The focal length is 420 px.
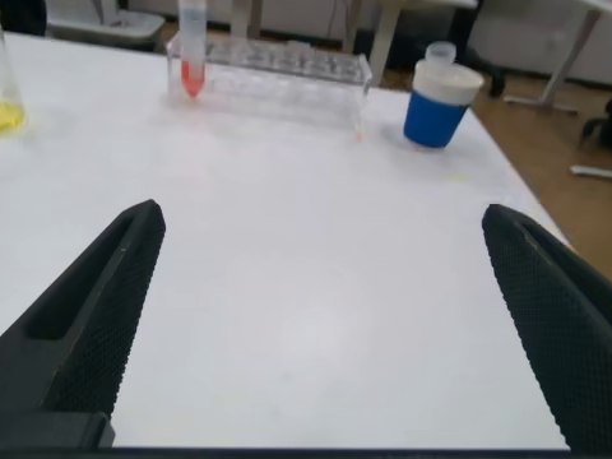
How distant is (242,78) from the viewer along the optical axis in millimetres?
504

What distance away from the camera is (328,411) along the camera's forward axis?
0.826 feet

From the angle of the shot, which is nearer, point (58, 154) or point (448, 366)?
point (448, 366)

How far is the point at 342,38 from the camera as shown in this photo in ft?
10.972

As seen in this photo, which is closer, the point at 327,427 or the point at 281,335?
the point at 327,427

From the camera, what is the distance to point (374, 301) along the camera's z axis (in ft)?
1.069

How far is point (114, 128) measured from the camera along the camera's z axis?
45.5 cm

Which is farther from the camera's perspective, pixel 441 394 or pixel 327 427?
pixel 441 394

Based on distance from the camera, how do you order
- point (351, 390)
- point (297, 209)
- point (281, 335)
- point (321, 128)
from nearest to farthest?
point (351, 390) < point (281, 335) < point (297, 209) < point (321, 128)

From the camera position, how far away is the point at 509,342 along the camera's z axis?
316 millimetres

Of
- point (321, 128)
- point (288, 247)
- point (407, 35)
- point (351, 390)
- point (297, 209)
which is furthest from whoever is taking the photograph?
point (407, 35)

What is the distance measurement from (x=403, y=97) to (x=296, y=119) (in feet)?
0.708

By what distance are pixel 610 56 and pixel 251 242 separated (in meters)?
4.257

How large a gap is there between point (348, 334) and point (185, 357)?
114mm

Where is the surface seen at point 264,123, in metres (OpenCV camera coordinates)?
(-0.052, -0.134, 0.521)

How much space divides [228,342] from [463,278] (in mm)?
210

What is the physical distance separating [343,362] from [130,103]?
413 millimetres

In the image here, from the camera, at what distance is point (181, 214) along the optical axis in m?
0.364

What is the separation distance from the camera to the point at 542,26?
3.257 meters

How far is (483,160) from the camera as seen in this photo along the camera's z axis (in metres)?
0.538

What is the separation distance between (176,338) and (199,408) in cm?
5.2

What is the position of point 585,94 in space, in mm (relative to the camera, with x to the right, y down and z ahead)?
(2236, -1075, 3360)

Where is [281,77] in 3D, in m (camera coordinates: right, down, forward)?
(-0.030, -0.183, 0.498)
